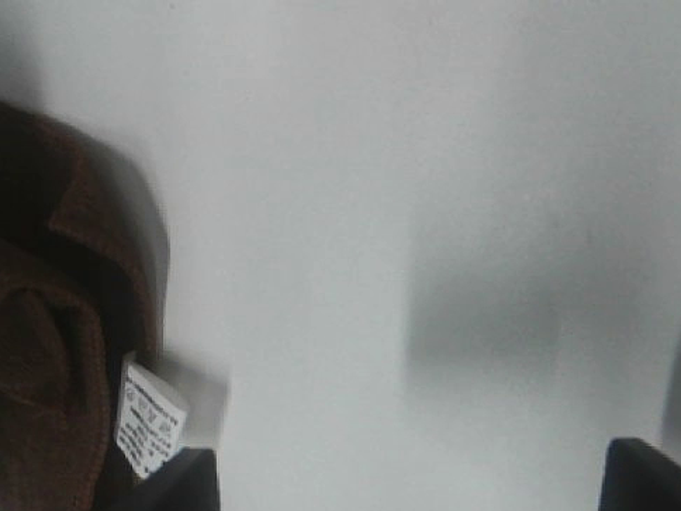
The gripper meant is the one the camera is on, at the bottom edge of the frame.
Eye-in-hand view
| sideways offset of the towel at (24, 354) from fingertips (centimeters; count left as positive) | 12 |
| fingers to the towel at (24, 354) forward along the gripper's axis (centimeters) | 10 |
| forward reach from the fingertips to the label at (152, 414) (centimeters) | 8 |
| the label at (152, 414) lateral offset relative to the gripper (centimeters; positive means left) | 7 |
